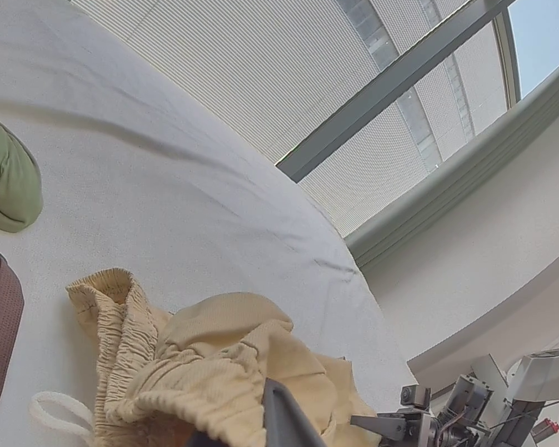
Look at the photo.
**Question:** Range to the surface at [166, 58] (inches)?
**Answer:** That's 41in.

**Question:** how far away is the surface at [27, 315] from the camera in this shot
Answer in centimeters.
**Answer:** It's about 18cm away.

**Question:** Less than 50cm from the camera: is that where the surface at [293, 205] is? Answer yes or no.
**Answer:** no

